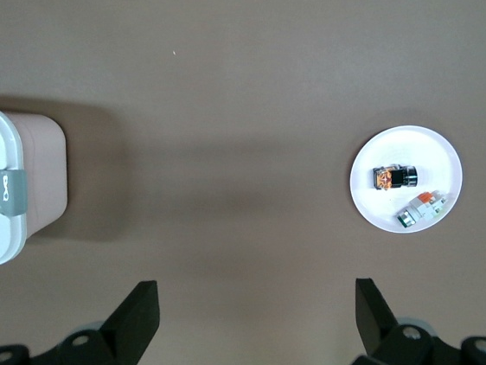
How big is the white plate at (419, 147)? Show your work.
Actual size ≈ 18.5 cm
Edges: (350, 179), (462, 179)
Size in pixels = 462 − 350 = 112 px
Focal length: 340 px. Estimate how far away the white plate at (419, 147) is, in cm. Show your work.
Distance from the camera = focal length × actual size ÷ size in pixels = 340 × 18.5 ÷ 112 = 56.2 cm
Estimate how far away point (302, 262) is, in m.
0.615
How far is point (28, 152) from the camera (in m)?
0.486
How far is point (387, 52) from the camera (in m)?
0.540
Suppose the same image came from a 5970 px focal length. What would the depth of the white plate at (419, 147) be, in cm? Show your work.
Distance from the camera = focal length × actual size ÷ size in pixels = 5970 × 18.5 ÷ 112 = 986.1 cm
